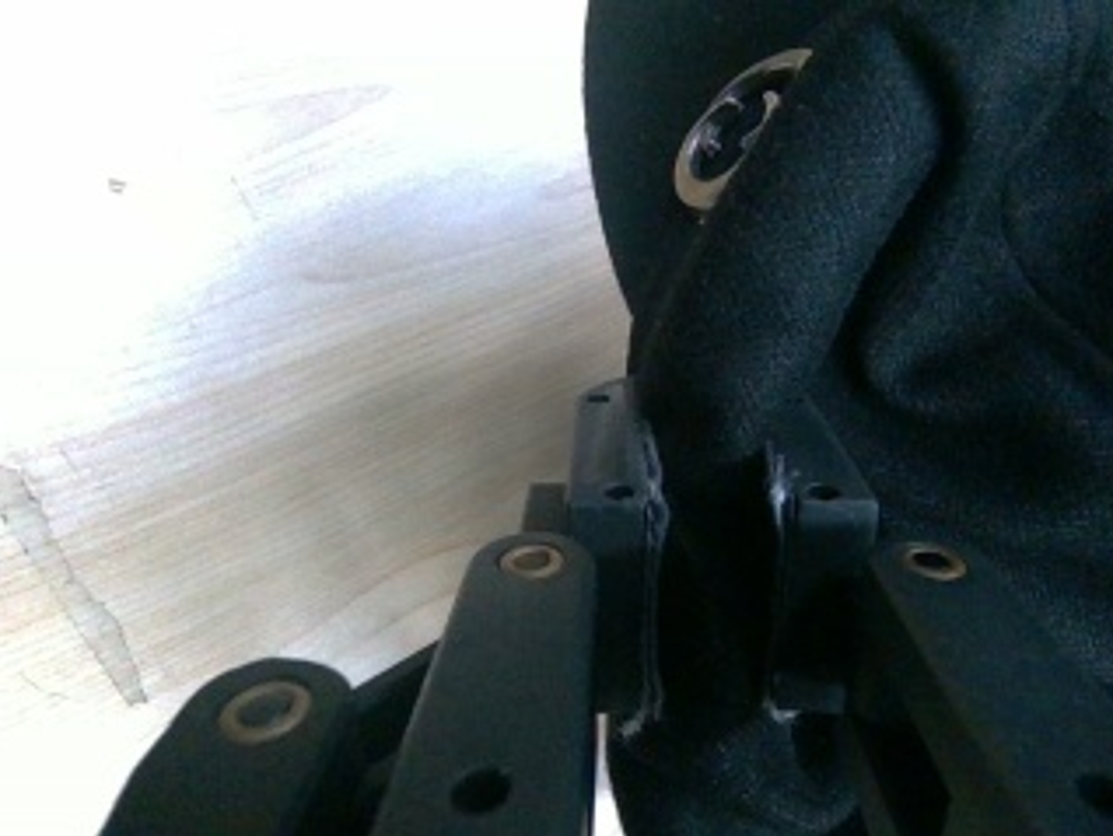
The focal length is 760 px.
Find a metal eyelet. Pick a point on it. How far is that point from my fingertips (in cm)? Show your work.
Where the fingertips would meet: pixel (685, 463), depth ≈ 11.2 cm
Metal eyelet: pixel (726, 131), depth ≈ 11.1 cm
Ahead = object depth - fingertip depth = 11.1 - 11.2 = -0.1 cm
Right of the fingertips ≈ 0.6 cm
Down from the fingertips ≈ -4.9 cm
Straight-line distance = √(ahead² + right² + down²) = √((-0.1)² + 0.6² + (-4.9)²) = 4.9 cm
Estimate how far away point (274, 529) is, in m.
0.233
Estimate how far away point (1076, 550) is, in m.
0.104
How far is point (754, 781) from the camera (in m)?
0.089
